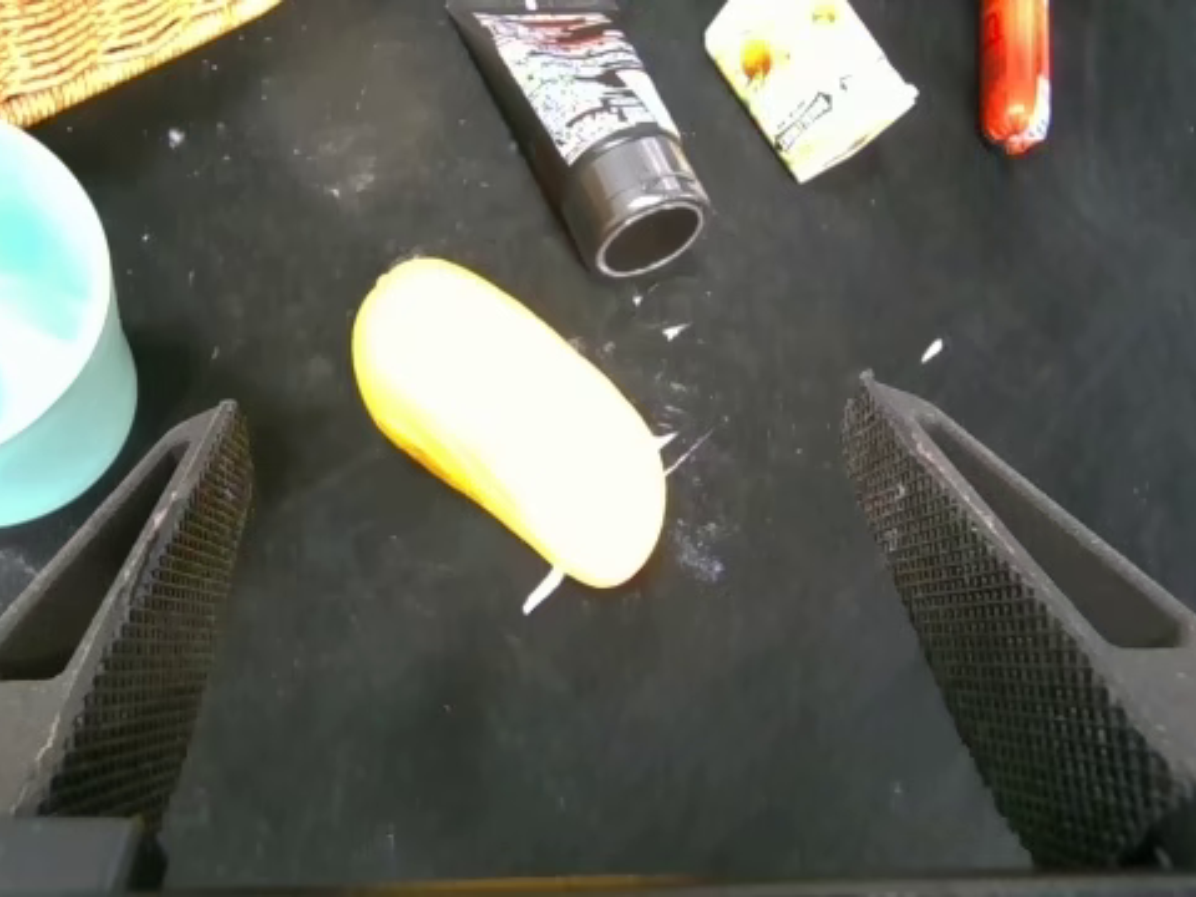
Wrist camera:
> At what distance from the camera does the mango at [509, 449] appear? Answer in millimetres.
236 mm
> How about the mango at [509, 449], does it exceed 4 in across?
no
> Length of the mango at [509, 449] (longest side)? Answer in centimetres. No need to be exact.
12 cm
